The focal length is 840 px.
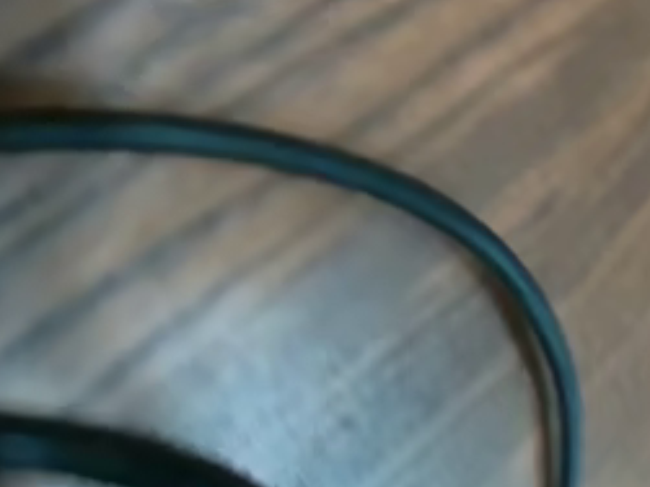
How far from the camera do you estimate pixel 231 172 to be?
0.342ft

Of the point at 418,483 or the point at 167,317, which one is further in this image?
the point at 418,483

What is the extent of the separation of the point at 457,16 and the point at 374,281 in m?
0.038

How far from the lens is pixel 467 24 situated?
115 mm

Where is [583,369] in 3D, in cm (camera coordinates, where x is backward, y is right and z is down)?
(-14.7, 4.7, 2.3)

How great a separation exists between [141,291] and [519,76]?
0.061 metres

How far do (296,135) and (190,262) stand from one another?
2.0cm

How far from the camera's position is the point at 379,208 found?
11.6cm

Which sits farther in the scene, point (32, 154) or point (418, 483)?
point (418, 483)

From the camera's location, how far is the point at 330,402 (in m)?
0.120

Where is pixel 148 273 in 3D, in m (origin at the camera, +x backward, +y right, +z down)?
(-0.102, -0.020, 0.004)

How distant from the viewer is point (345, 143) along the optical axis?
111 mm

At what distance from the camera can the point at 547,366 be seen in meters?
0.142

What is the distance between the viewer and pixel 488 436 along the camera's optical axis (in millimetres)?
139

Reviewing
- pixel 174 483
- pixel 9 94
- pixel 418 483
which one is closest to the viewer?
pixel 9 94

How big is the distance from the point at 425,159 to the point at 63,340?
5.1cm

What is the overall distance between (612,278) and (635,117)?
0.094ft

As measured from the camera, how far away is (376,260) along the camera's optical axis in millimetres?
118

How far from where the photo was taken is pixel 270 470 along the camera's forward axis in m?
0.118

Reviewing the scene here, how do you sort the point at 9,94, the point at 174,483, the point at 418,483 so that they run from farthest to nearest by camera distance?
the point at 418,483 → the point at 174,483 → the point at 9,94

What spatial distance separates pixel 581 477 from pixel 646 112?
0.071m

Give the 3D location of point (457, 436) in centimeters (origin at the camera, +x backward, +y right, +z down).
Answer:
(-13.5, 2.2, 3.2)
